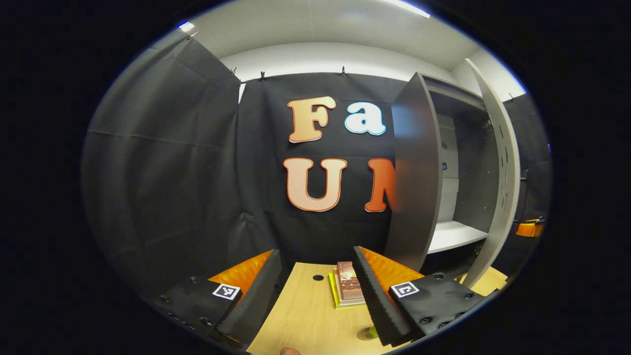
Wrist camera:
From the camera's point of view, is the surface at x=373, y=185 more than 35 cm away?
Yes.

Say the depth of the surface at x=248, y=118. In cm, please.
87.5 cm.

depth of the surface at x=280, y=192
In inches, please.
36.0 in.

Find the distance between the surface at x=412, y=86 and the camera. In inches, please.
15.3 in.

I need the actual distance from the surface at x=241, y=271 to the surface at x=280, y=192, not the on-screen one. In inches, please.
32.7 in.

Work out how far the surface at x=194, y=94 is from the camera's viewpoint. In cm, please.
45.9 cm.

